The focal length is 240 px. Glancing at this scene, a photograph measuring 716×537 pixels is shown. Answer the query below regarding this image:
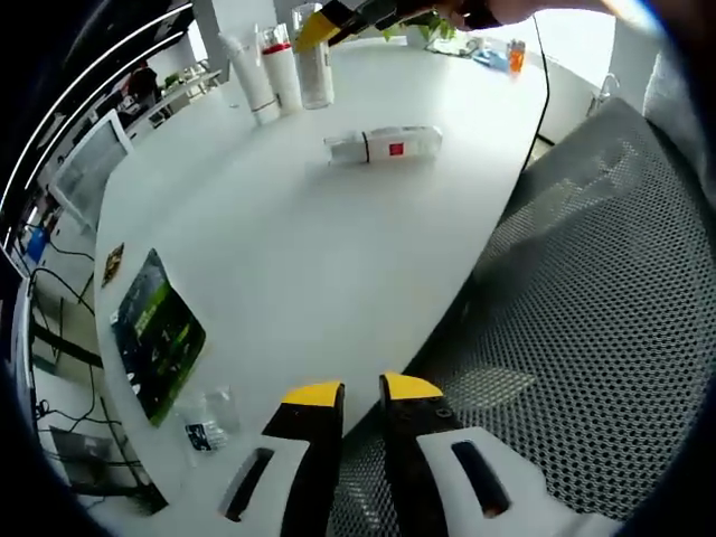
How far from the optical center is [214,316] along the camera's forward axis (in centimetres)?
15.7

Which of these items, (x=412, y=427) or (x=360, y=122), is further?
(x=360, y=122)

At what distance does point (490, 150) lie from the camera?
23.6 cm

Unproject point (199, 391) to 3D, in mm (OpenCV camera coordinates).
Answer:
(-121, 91, 128)

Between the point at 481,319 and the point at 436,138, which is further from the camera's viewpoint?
the point at 436,138

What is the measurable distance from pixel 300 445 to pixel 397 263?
13.4cm

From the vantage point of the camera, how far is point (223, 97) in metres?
0.500

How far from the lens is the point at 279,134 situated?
0.283 meters

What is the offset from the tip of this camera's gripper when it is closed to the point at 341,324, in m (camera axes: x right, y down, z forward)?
(-0.011, -0.014, 0.025)

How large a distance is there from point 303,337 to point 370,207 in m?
0.117

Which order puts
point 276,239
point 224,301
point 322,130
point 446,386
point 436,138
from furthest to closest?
point 322,130, point 436,138, point 276,239, point 224,301, point 446,386

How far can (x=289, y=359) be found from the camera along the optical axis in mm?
140

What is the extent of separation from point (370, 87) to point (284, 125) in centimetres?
19.8

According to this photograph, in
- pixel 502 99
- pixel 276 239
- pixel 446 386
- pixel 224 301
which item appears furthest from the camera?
pixel 502 99

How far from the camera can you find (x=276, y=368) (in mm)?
137

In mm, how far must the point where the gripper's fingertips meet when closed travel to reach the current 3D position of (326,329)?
34

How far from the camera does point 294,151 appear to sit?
0.832 feet

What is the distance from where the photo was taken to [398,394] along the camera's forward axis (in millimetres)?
86

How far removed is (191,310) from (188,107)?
94.5 cm

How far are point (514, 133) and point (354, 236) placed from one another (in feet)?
1.012

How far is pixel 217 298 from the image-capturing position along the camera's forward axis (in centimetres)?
16.5

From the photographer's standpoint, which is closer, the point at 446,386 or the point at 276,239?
the point at 446,386

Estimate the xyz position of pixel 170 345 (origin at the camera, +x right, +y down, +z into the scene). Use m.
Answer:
(-0.162, 0.065, 0.144)

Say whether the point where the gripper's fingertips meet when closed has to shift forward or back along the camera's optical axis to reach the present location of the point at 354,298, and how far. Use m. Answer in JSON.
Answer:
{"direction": "forward", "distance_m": 0.034}

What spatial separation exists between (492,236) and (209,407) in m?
0.261

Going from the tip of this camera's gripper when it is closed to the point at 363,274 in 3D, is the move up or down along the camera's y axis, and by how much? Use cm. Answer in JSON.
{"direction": "up", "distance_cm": 4.6}

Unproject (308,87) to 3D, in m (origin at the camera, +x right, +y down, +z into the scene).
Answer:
(-0.053, -0.174, 0.176)
